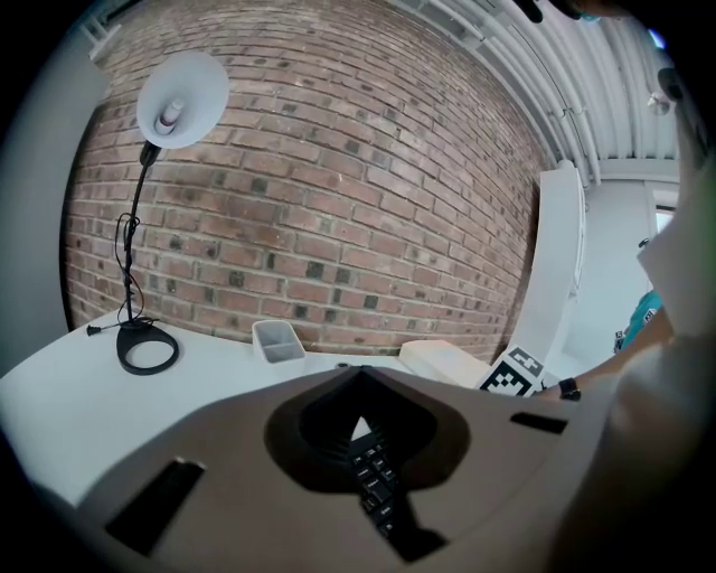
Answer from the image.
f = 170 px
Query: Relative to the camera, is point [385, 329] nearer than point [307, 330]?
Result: No
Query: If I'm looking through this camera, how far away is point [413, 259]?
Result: 50.5 cm
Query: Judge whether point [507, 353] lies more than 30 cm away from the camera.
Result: No
